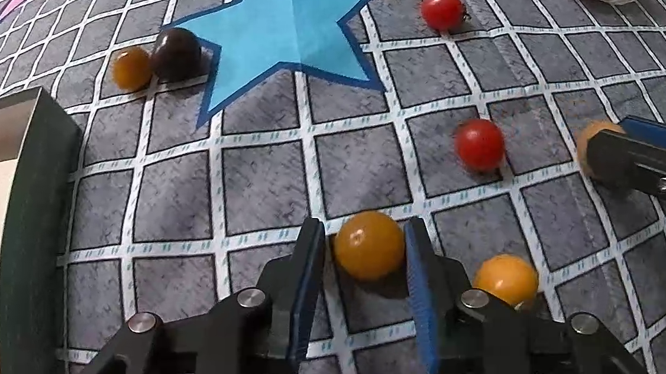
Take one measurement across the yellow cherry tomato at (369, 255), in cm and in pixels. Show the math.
Physical size ≈ 2.4 cm
Edge pixels: (369, 210), (369, 282)
Apparent size = 282 − 210 = 72 px
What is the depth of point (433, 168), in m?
0.14
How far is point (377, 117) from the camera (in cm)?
15.6
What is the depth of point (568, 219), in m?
0.13
